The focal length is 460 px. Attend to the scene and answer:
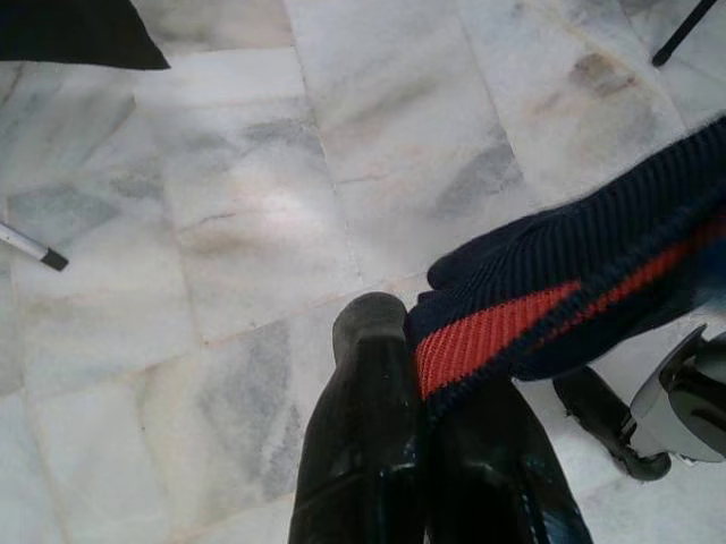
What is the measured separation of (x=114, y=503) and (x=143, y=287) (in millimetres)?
323

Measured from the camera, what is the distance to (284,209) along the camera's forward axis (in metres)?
0.789

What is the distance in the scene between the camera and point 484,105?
2.804 feet

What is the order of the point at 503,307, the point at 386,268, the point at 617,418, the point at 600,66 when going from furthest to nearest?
the point at 600,66 > the point at 386,268 > the point at 617,418 > the point at 503,307

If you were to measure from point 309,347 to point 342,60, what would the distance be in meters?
0.544

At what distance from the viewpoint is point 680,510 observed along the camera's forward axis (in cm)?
64.7

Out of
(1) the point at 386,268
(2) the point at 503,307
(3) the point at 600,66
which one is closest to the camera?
(2) the point at 503,307

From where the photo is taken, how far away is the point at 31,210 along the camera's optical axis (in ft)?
2.590

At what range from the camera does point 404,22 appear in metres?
0.902

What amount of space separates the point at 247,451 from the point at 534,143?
71.2 centimetres

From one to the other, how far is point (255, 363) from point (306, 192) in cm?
30.0

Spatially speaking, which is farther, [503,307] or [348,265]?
[348,265]

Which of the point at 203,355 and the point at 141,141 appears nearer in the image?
the point at 203,355

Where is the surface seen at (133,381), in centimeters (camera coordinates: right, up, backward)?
(-36.6, -17.2, -70.8)

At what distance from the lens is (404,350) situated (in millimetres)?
65

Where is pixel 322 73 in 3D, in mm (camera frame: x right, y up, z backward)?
(-89, 373, -867)

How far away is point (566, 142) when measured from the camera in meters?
0.839

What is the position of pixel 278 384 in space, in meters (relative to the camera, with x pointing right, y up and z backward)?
(-0.140, -0.176, -0.709)

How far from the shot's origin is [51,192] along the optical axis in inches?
31.50

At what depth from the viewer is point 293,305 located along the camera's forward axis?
2.435ft

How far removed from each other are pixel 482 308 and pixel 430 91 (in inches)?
34.25

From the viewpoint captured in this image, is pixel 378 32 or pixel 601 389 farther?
pixel 378 32

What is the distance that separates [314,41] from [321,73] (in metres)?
0.074
